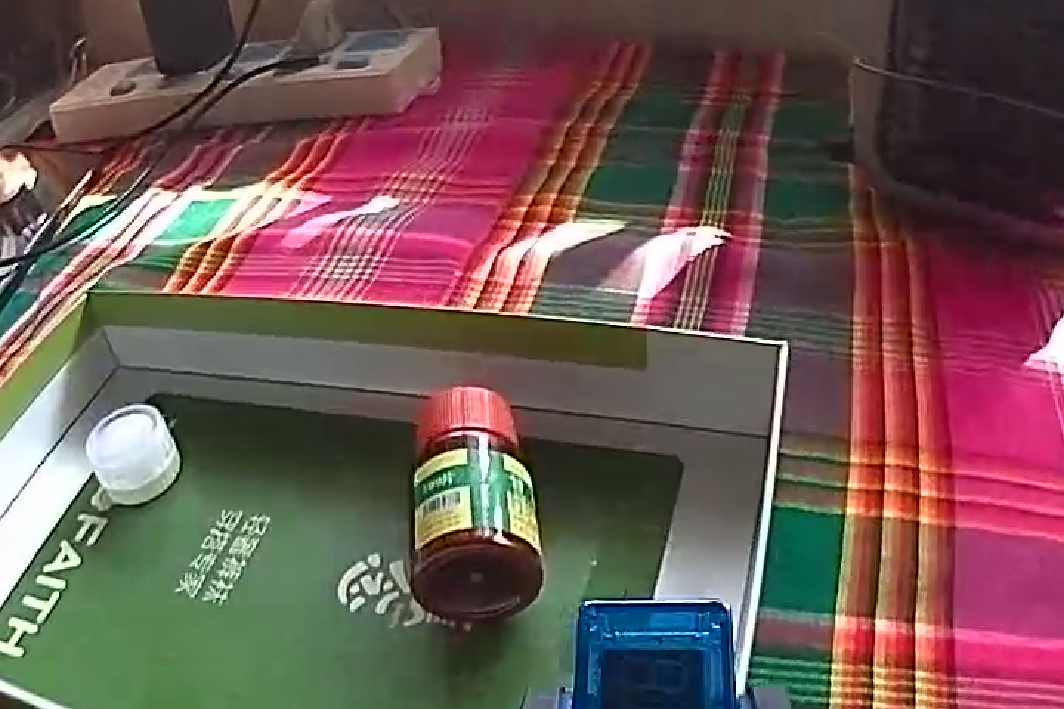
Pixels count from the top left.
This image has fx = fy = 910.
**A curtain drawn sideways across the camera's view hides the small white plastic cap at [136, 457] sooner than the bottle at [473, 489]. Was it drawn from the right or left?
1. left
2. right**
1. left

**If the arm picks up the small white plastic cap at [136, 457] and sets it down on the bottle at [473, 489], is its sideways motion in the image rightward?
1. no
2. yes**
2. yes

